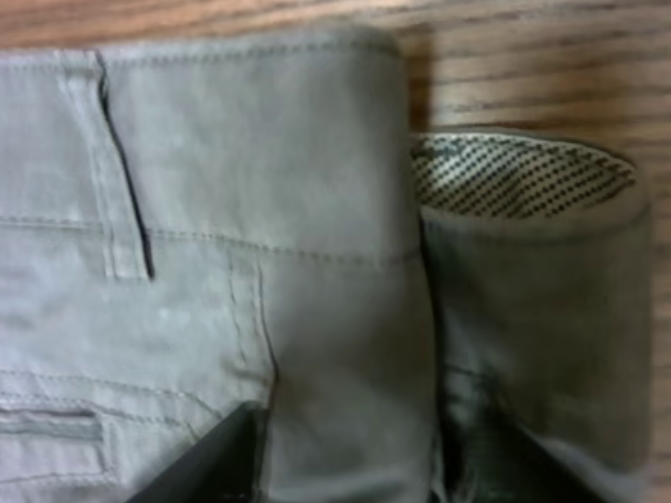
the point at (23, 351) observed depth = 13.3 cm
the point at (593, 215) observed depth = 8.5 cm
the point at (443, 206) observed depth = 10.0 cm
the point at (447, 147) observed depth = 10.0 cm
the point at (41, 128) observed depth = 11.5 cm
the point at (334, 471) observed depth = 10.5 cm
